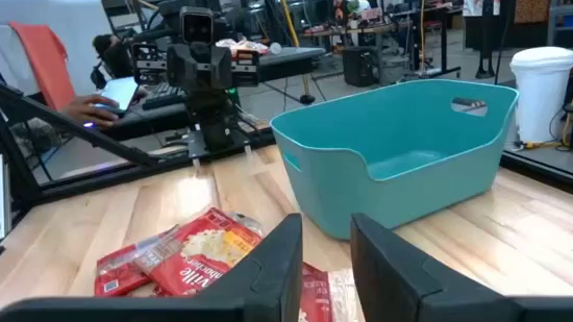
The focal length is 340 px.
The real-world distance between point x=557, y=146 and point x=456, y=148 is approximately 236.2 centimeters.
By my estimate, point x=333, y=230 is 37.2 centimeters from the camera.
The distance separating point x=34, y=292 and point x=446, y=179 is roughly 48.9 centimeters.
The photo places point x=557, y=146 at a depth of 221.5 centimeters.
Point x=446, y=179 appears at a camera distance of 37.2 centimeters.
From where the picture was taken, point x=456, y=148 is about 48.4 centimeters away.
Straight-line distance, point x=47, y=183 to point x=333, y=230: 62.2 centimeters.
